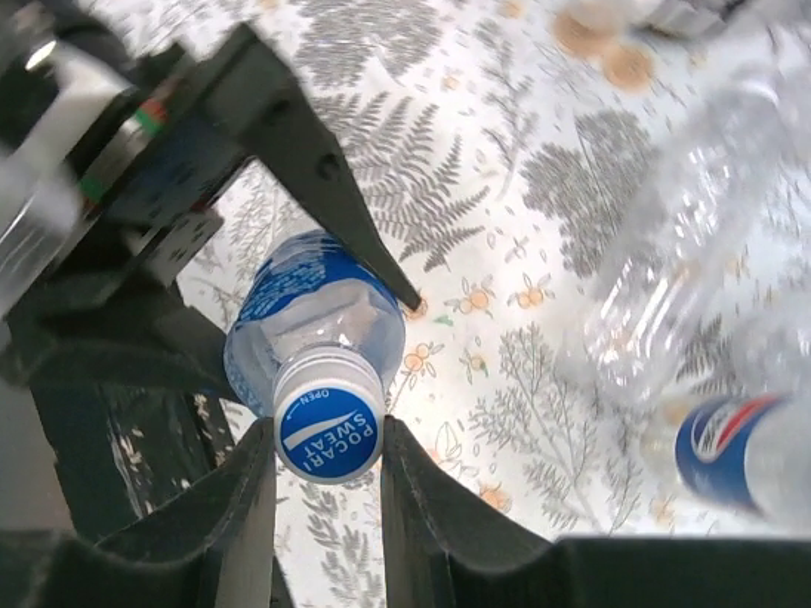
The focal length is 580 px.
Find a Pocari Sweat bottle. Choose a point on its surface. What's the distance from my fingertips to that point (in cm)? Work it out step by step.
Where the fingertips would meet: pixel (332, 432), depth ≈ 14.9 cm
Pocari Sweat bottle: pixel (342, 335), depth ≈ 18.2 cm
Forward = object depth − fingertip depth = 18.2 − 14.9 = 3.3 cm
Right of the fingertips ≈ 0.3 cm
Down from the fingertips ≈ -2.6 cm
Straight-line distance = √(forward² + right² + down²) = √(3.3² + 0.3² + (-2.6)²) = 4.2 cm
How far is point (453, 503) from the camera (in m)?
0.090
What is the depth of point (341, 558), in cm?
39.5
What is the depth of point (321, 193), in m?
0.180
